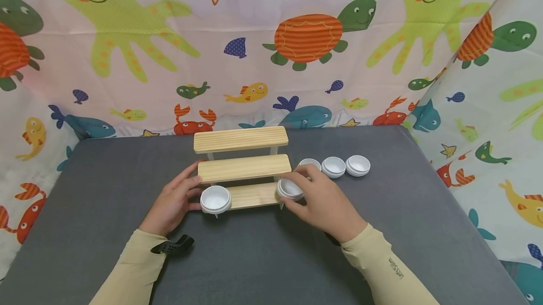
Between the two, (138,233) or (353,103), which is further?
(353,103)

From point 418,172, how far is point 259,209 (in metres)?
0.461

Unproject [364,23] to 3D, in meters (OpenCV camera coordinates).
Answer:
(0.189, -0.291, 0.453)

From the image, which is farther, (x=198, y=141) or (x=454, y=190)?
(x=454, y=190)

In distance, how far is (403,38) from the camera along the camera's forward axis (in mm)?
500

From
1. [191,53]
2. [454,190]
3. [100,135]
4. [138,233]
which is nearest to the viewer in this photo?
[138,233]

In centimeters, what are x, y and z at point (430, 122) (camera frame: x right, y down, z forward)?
(51.9, -10.9, 72.7)

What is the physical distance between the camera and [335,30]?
47.0 cm

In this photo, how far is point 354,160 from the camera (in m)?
0.578

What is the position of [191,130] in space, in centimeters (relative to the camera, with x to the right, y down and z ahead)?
(-24.2, -7.4, 66.3)

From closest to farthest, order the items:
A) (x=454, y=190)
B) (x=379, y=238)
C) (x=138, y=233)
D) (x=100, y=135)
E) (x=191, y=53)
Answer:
(x=379, y=238)
(x=138, y=233)
(x=191, y=53)
(x=454, y=190)
(x=100, y=135)

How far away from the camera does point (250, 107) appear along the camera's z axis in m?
0.618

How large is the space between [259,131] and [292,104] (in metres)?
0.190

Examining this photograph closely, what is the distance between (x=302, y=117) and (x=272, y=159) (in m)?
0.247

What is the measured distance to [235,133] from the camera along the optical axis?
1.587ft

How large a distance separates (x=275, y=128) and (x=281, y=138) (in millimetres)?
32

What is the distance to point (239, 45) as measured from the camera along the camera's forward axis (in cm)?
46.6

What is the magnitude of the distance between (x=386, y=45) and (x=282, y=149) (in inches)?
14.87

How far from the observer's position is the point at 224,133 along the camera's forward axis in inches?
18.89

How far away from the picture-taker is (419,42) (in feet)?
1.674

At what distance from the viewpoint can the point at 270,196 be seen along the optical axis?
0.489 meters

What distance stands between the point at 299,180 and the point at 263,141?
12.6cm

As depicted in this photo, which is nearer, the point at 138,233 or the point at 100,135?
the point at 138,233
